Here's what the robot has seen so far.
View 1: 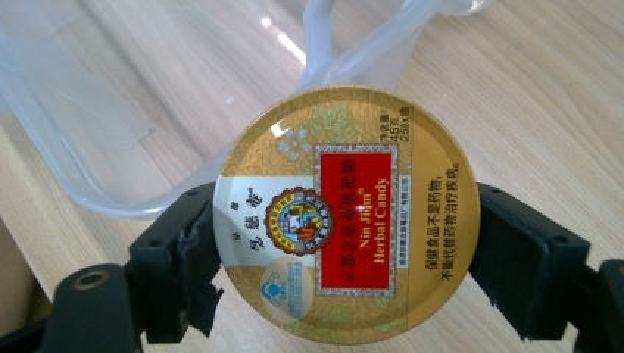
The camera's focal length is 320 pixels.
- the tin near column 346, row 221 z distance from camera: 8.0 centimeters
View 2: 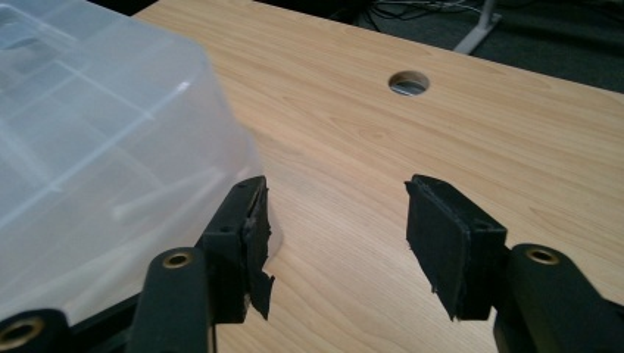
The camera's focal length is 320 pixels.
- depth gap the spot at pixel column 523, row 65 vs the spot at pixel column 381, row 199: 104.3 centimeters
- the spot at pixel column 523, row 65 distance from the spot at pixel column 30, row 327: 167.5 centimeters
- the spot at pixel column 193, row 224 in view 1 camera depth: 7.5 centimeters
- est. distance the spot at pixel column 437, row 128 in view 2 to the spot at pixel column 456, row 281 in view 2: 30.1 centimeters
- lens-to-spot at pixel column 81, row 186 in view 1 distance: 21.9 centimeters
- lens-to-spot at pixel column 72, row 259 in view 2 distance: 14.0 centimeters
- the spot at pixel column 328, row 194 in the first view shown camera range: 7.9 centimeters
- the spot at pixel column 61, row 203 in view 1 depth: 21.6 centimeters
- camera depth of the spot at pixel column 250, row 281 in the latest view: 7.6 centimeters
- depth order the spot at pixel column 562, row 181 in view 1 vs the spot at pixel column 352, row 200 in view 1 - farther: the spot at pixel column 562, row 181 in view 1
